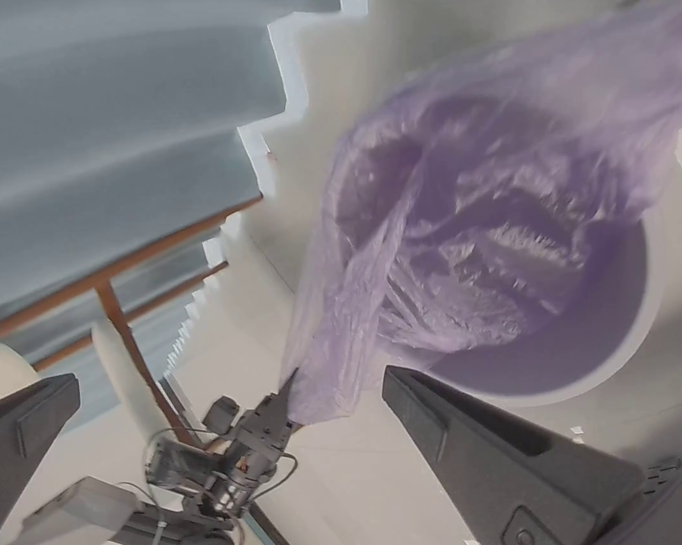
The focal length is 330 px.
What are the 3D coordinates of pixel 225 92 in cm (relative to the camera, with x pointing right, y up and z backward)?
(-15.1, 25.3, -40.0)

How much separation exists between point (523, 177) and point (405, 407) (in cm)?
14.8

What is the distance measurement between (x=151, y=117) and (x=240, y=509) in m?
0.483

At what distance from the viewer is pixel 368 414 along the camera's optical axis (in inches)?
33.12

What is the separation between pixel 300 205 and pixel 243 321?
56.8cm

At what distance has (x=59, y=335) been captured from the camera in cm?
61.4

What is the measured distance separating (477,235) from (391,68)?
29.9 cm

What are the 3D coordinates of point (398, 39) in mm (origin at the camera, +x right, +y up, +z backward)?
(91, 287, -369)

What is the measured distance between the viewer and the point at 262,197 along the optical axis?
69.0 cm

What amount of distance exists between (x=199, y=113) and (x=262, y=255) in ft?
1.529

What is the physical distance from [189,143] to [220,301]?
69.2 centimetres

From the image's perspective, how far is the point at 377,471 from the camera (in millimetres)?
941

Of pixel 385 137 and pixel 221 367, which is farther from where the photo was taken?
pixel 221 367

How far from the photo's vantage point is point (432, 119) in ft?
0.606

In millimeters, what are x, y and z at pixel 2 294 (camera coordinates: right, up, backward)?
(-478, -55, -318)

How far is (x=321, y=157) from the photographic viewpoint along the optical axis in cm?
55.2

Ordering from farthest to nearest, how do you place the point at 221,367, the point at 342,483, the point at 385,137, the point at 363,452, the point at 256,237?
the point at 221,367
the point at 342,483
the point at 363,452
the point at 256,237
the point at 385,137

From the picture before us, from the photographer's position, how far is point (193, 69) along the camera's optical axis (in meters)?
0.354

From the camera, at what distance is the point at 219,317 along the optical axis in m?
1.181

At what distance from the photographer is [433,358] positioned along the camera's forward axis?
0.890ft

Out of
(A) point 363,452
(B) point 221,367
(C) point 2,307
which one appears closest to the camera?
(C) point 2,307

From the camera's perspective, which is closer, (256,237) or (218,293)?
(256,237)

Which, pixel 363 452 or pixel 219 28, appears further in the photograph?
pixel 363 452
